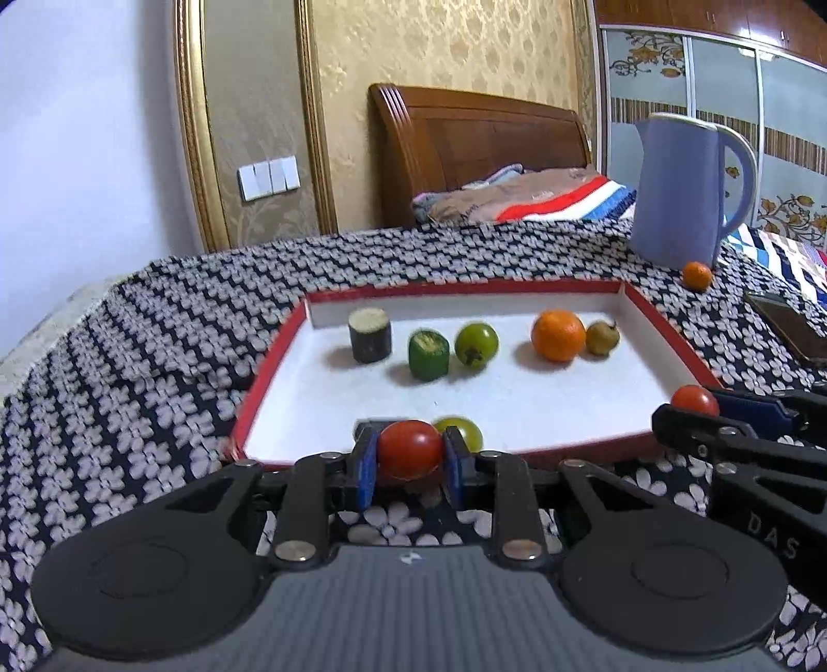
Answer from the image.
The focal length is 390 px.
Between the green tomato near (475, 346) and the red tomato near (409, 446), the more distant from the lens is the green tomato.
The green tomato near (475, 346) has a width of 3.4 centimeters.
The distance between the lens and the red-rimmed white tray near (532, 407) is 25.6 centimeters.
